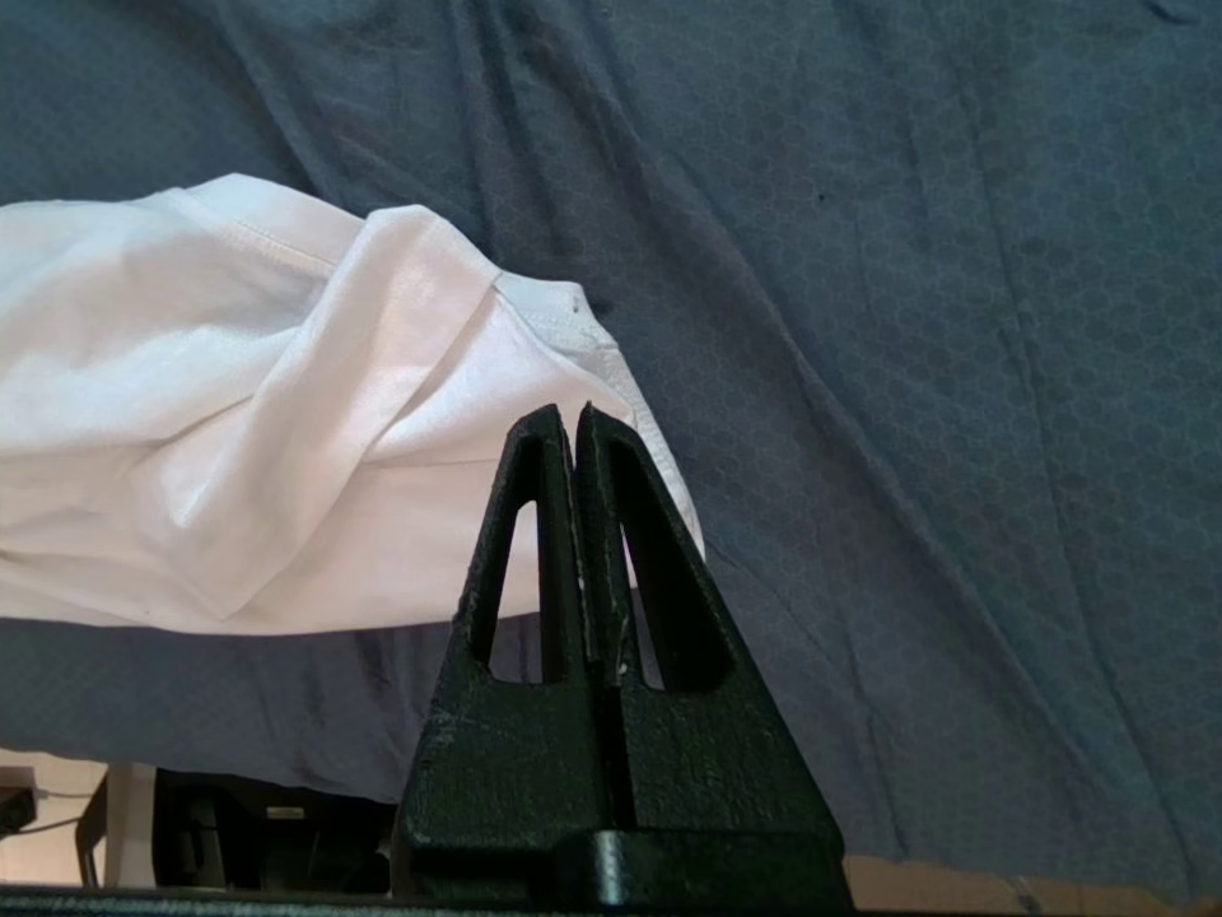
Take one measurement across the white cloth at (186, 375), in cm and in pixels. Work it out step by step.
Actual span ≈ 18.3 cm
Edges: (185, 190), (189, 631)
Apparent span = √((189 - 185)² + (631 - 190)²) = 441 px
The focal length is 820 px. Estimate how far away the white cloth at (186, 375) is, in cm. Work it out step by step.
Depth = focal length · actual span / apparent span = 820 · 18.3 / 441 = 34.0 cm
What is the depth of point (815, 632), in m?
0.281
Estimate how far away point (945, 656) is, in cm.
27.0
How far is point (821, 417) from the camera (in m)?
0.270
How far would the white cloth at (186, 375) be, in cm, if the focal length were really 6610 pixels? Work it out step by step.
Depth = focal length · actual span / apparent span = 6610 · 18.3 / 441 = 274.3 cm
